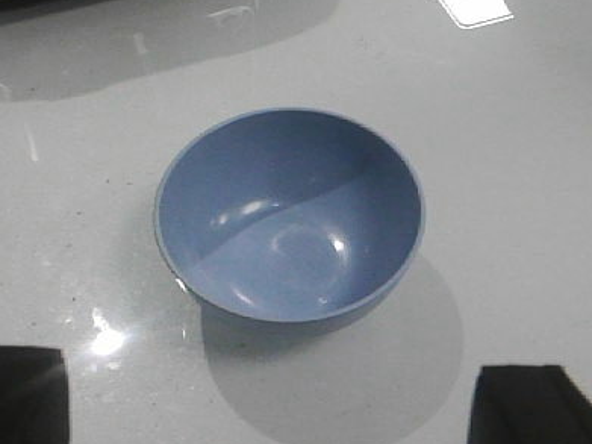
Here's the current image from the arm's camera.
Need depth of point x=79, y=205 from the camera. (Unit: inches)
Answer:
17.4 inches.
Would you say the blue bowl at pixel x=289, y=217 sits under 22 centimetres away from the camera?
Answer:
Nope.
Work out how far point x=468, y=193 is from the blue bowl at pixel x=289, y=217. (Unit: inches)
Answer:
4.2 inches.
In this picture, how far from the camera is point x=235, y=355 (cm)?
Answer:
38.1 centimetres.
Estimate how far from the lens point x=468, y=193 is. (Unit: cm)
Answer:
44.1 centimetres.
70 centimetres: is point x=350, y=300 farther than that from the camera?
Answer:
Nope.
